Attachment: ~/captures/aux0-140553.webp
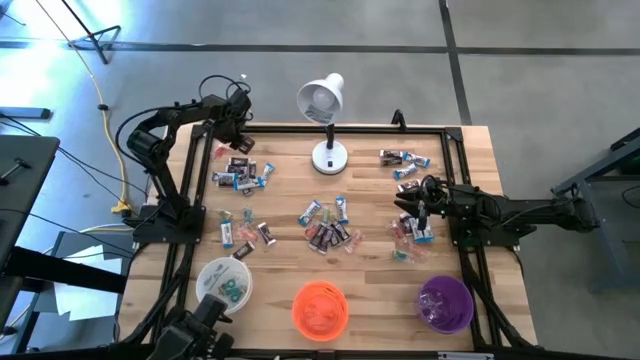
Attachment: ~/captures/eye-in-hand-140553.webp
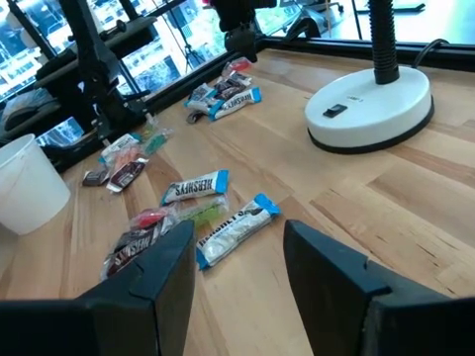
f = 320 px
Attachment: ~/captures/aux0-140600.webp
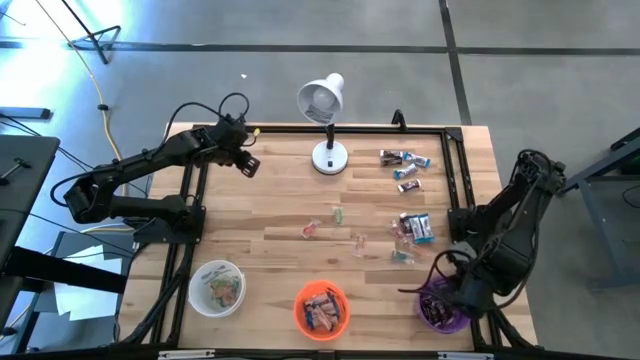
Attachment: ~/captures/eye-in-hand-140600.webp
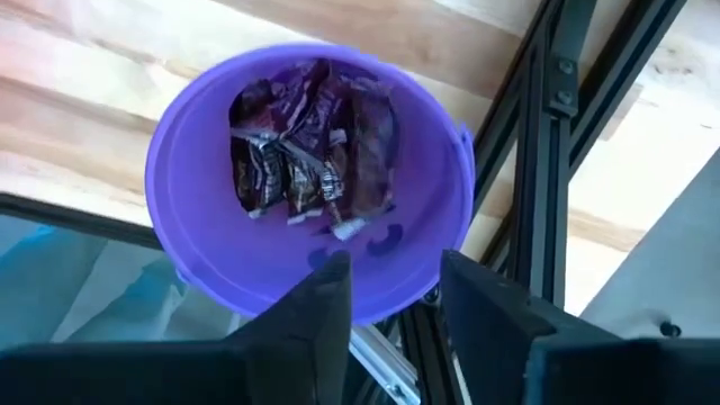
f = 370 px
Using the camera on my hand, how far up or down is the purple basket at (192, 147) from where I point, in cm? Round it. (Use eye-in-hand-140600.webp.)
Should be 2 centimetres up.

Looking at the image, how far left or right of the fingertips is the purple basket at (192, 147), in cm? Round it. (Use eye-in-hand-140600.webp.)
About 9 centimetres left, I think.

